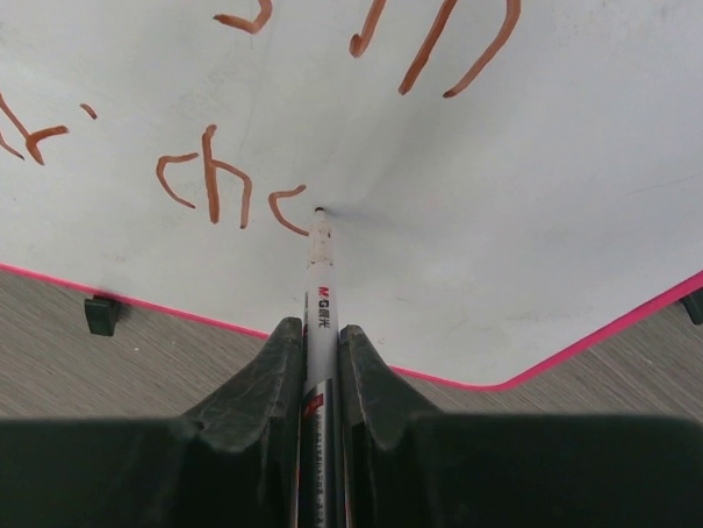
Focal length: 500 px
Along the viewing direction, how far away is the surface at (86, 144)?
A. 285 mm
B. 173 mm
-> B. 173 mm
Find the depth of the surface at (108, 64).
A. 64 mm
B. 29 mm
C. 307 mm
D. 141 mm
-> D. 141 mm
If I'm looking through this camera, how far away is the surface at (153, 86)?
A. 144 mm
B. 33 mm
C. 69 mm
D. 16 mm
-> A. 144 mm
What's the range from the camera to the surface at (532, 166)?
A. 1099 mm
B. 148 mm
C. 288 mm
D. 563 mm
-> B. 148 mm
